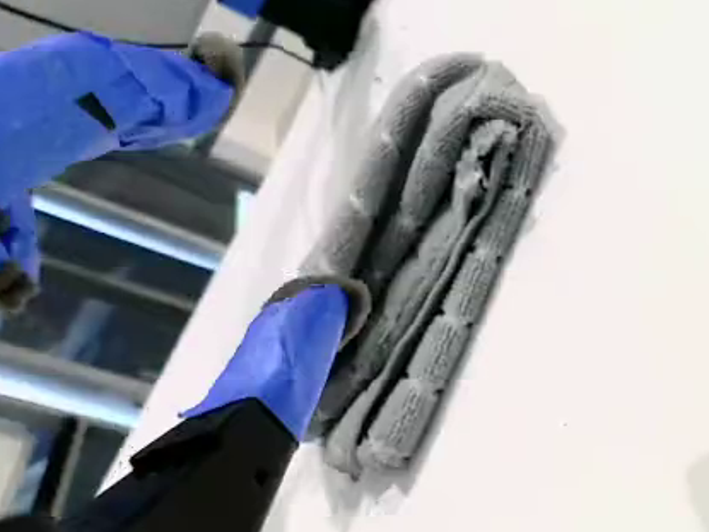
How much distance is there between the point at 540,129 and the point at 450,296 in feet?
0.216

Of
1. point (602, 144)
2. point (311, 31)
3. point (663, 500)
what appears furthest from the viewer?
point (311, 31)

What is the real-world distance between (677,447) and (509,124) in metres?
0.128

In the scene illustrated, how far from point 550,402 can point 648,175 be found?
0.219ft

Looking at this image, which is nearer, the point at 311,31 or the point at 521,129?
the point at 521,129

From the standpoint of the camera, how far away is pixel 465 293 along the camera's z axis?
0.873 feet

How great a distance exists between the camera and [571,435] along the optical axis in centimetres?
19.3

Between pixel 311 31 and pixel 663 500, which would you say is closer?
pixel 663 500

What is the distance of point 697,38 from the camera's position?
20.4 cm

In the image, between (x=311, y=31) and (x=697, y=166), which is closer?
(x=697, y=166)

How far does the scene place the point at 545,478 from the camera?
0.643 feet

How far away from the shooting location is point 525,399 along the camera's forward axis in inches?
8.62

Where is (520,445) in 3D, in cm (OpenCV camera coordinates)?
(4.5, 4.9, 21.2)

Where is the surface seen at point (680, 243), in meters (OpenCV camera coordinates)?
(0.079, -0.005, 0.184)

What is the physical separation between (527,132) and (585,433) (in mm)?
108

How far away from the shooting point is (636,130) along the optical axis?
0.216 meters

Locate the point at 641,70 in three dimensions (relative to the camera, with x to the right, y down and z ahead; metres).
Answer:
(0.086, -0.058, 0.223)

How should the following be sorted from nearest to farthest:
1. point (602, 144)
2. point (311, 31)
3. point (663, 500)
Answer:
point (663, 500) → point (602, 144) → point (311, 31)

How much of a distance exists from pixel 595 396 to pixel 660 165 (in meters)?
0.064

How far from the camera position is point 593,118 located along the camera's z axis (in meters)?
0.239

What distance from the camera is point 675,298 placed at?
179 mm

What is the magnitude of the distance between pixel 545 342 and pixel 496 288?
0.042 meters

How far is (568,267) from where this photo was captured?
0.729 ft
